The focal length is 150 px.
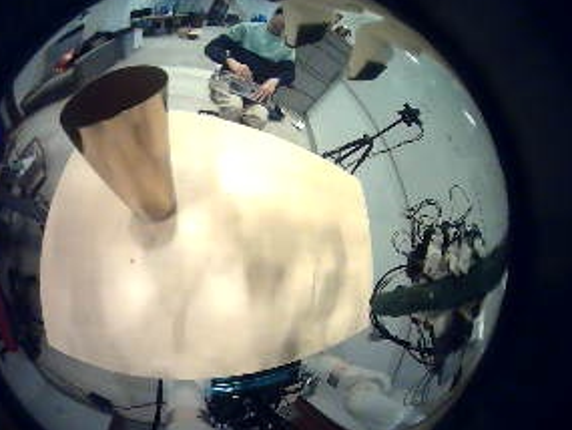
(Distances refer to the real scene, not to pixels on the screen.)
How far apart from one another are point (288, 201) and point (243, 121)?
0.67 m

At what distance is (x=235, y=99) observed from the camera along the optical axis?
0.70 m

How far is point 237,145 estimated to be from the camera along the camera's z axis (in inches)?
17.35

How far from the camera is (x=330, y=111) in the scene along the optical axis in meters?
1.71

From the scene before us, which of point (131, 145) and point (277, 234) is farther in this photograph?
point (277, 234)

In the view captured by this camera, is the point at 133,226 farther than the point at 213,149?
No

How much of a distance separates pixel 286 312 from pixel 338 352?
3.655 feet

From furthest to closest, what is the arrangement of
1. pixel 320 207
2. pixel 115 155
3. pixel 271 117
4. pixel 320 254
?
pixel 271 117 → pixel 320 207 → pixel 320 254 → pixel 115 155

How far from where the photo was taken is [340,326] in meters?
0.50

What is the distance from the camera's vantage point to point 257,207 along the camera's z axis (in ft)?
1.35

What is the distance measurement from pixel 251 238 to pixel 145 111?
13.30 inches

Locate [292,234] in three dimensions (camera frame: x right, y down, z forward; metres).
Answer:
(0.019, 0.056, 0.459)

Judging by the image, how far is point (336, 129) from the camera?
1.63 meters

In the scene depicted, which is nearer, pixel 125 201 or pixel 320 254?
pixel 125 201

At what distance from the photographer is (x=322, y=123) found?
5.944 ft

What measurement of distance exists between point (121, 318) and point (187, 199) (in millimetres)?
317

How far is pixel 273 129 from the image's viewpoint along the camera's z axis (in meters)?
1.64

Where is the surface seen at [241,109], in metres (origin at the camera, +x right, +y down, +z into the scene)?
(-0.202, -0.603, 0.738)

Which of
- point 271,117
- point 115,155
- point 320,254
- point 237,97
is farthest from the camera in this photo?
point 271,117

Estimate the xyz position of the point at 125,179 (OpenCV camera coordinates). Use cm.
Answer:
(-16.8, -4.8, 10.1)

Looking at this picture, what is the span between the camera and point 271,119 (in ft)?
5.53

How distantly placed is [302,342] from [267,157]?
60.4cm

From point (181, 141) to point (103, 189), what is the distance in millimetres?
247
